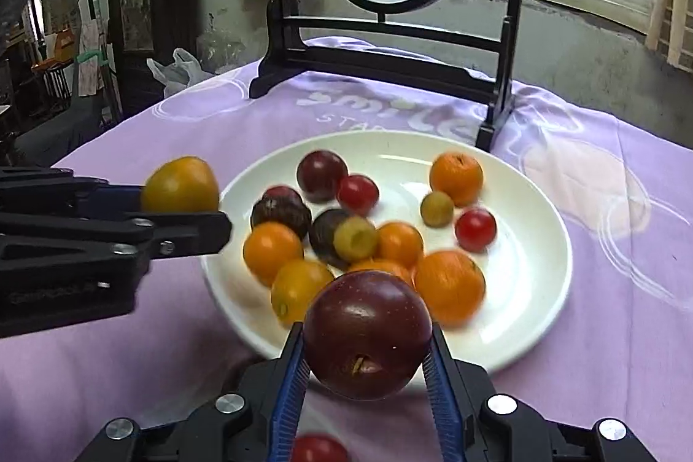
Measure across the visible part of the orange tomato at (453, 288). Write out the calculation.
Real span: about 4.2 cm
Edge pixels: (433, 253), (470, 317)
Span in the image = sqrt((470 - 433)^2 + (317 - 253)^2) = 74 px
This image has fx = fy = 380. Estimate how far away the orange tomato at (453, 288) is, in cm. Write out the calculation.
Depth = focal length * real span / span in the image = 380 * 4.2 / 74 = 21.6 cm
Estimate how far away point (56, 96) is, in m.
2.193
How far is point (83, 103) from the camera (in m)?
1.441
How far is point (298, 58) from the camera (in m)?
0.531
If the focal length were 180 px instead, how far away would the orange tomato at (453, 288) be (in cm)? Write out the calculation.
Depth = focal length * real span / span in the image = 180 * 4.2 / 74 = 10.2 cm
